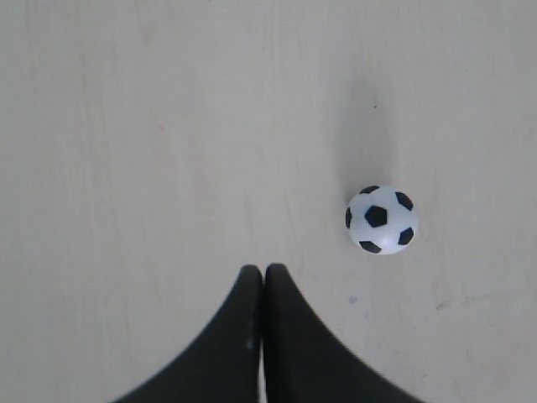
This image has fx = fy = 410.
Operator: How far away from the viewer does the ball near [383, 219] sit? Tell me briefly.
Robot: The camera is separated from the ball near [383, 219] by 20 cm.
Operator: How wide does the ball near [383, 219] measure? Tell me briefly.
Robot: Edge to edge, the ball near [383, 219] spans 3 cm.
